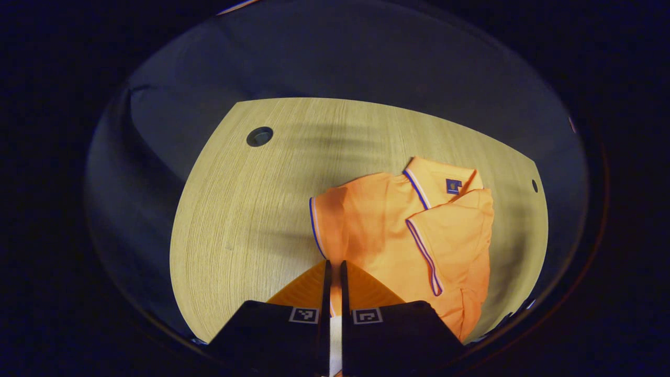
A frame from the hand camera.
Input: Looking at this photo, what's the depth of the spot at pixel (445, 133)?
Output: 31.1 cm.
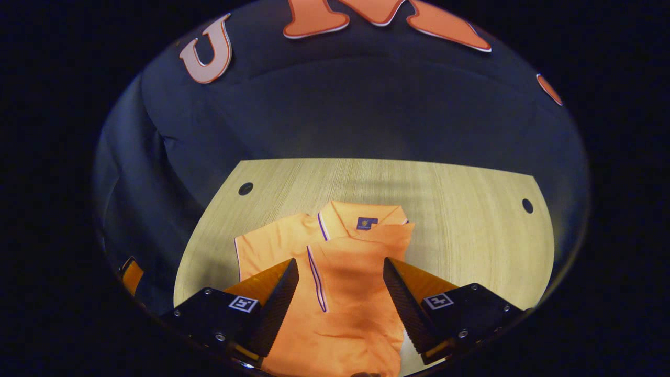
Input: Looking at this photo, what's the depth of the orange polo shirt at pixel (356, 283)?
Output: 24.5 cm.
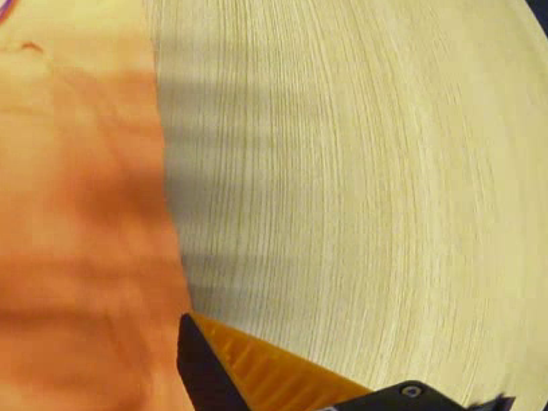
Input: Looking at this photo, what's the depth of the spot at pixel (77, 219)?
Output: 21.7 cm.
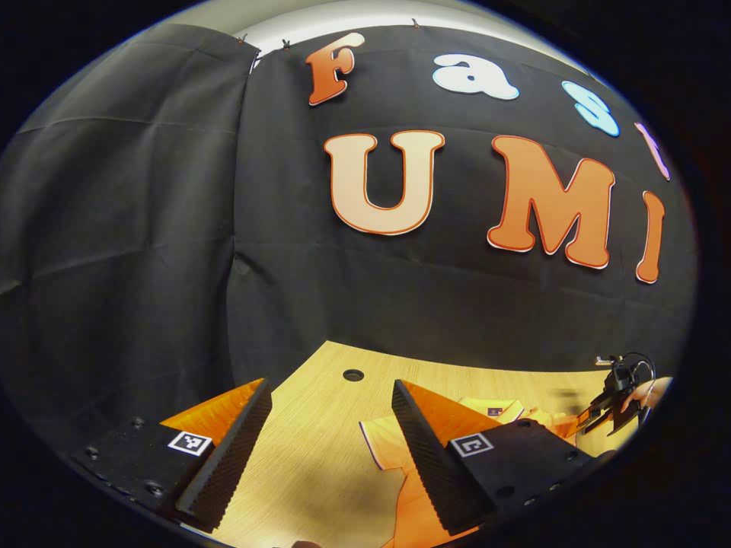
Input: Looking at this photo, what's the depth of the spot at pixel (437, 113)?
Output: 45.5 cm.
